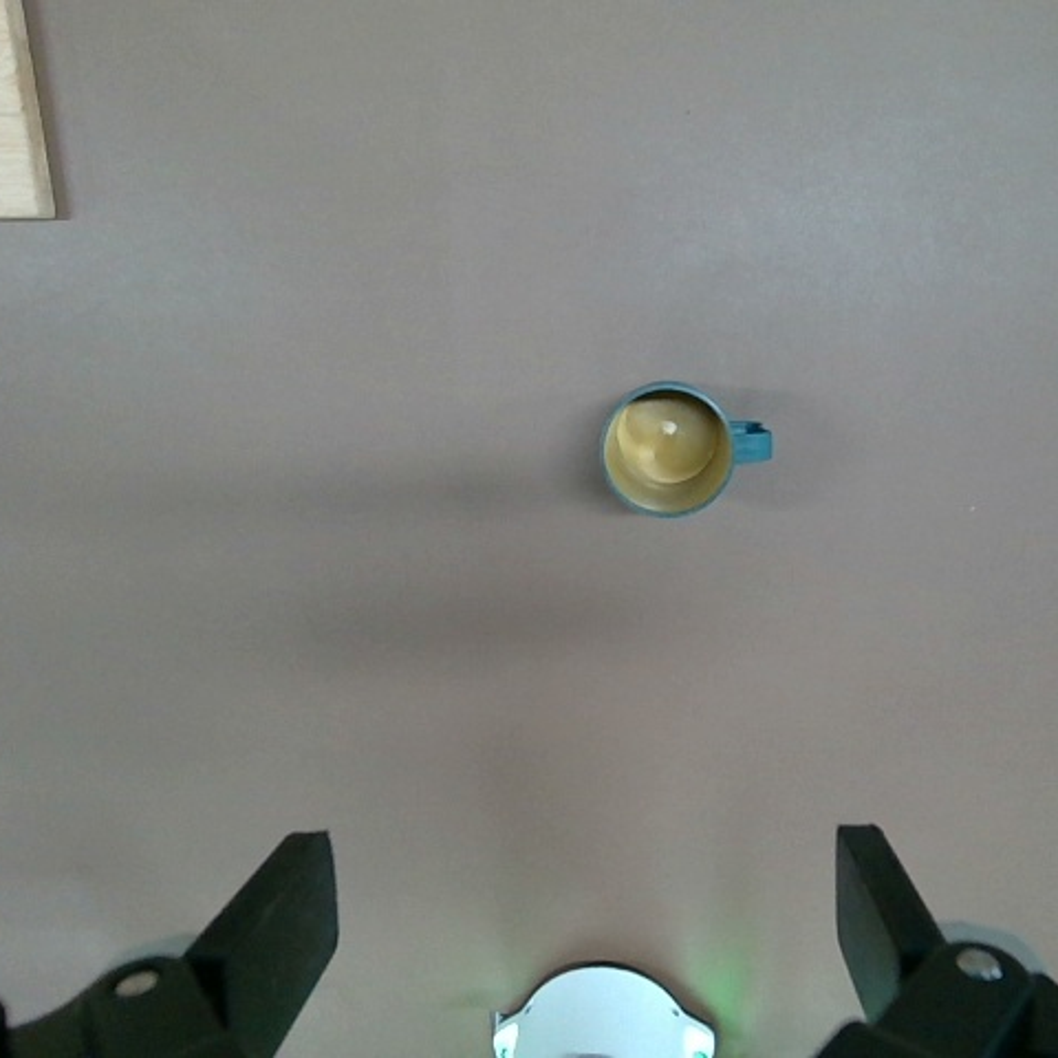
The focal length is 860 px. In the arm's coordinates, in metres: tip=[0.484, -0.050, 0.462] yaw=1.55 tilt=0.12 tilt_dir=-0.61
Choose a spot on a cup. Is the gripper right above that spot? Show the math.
Cup: pixel (673, 450)
Where the gripper would land: (663, 484)
Offset right in the image ≈ 0.007 m
Offset up in the image ≈ 0.022 m
Image right, in the arm's axes = (cos(yaw), sin(yaw)) = (cos(1.55), sin(1.55)) = (0.021, 1.000)
Image up, in the arm's axes = (-sin(yaw), cos(yaw)) = (-1.000, 0.021)
Move = offset right × image right + offset up × image up = 0.007 × (0.021, 1.000) + 0.022 × (-1.000, 0.021) = (-0.022, 0.007) m
Target = tip + move = (0.484, -0.050) + (-0.022, 0.007) = (0.462, -0.043) m
Distance to move = √((-0.022)² + 0.007²) = 0.023 m
Lined up (within 0.02 m)? 0.023 ≥ 0.02, so no
